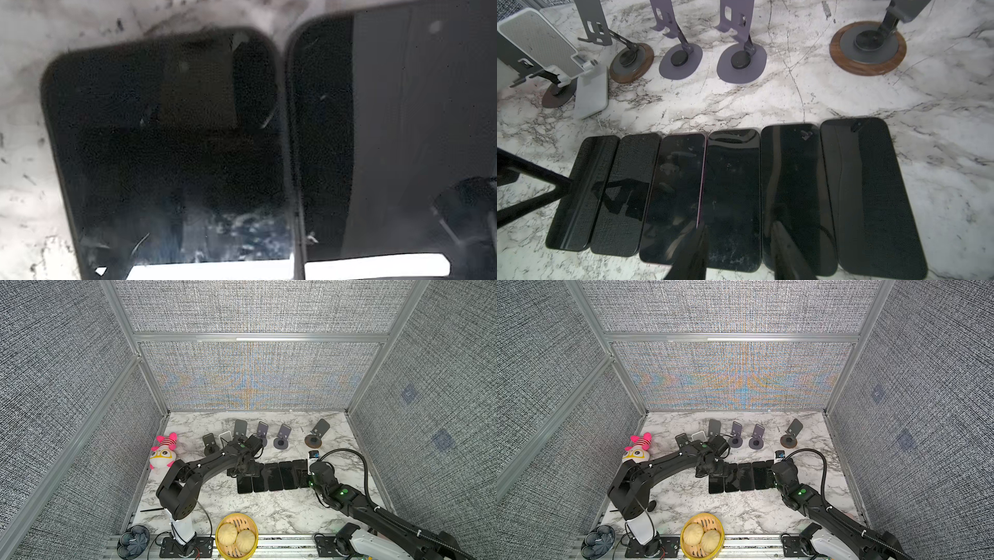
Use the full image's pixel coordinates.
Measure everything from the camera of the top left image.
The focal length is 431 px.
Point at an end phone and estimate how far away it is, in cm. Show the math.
Location: (180, 243)
Edges: (78, 263), (293, 238)
Apparent size = √((293 - 78)² + (263 - 238)²) = 216 px
Actual size ≈ 7.1 cm
Depth = focal length · actual size / apparent size = 431 · 7.1 / 216 = 14.2 cm
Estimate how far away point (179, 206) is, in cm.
13.6
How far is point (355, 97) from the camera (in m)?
0.129
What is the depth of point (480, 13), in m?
0.123
